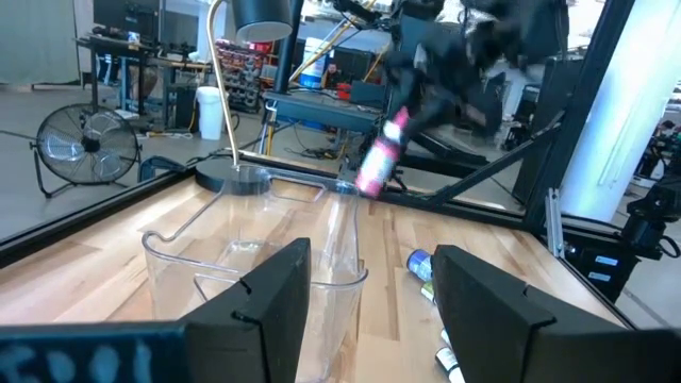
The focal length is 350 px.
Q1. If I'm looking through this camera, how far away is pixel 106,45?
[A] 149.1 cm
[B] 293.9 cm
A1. B

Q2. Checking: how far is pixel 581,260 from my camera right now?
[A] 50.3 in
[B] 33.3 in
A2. B

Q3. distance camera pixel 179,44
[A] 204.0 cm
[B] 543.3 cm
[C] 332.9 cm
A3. C

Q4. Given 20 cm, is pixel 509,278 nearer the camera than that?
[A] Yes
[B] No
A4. A

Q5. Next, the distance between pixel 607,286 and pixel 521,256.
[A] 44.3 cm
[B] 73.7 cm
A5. A

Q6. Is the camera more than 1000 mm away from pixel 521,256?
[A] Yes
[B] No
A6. B

